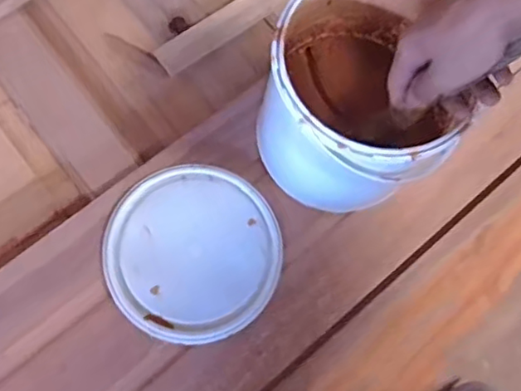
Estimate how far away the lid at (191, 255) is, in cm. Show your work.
Opposite edges: (100, 255), (283, 255)
Physical size ~ 18.5 cm
Apparent size = 283 - 100 = 183 px
Focal length ~ 610 px
Depth = focal length * physical size / apparent size = 610 * 18.5 / 183 = 61.7 cm
